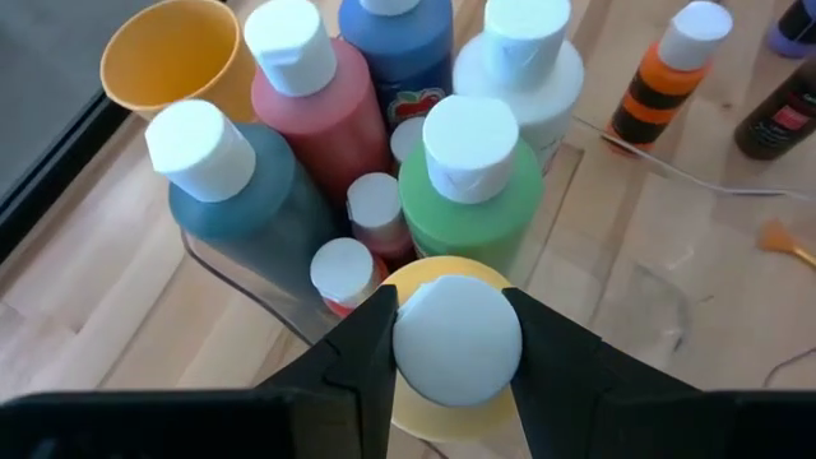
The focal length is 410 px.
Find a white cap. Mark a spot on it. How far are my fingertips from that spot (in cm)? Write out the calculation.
Where the fingertips would meet: at (449, 305), depth ≈ 11.0 cm
White cap: at (287, 38), depth ≈ 13.5 cm
Ahead = object depth - fingertip depth = 13.5 - 11.0 = 2.5 cm
Right of the fingertips ≈ -5.1 cm
Down from the fingertips ≈ -8.3 cm
Straight-line distance = sqrt(ahead^2 + right^2 + down^2) = sqrt(2.5^2 + (-5.1)^2 + (-8.3)^2) = 10.1 cm
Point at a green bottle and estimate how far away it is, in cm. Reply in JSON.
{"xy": [472, 182], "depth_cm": 11.7}
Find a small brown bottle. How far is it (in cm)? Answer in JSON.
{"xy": [780, 121], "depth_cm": 24.9}
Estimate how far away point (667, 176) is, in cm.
28.2
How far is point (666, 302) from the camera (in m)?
0.252
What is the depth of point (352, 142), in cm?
16.6
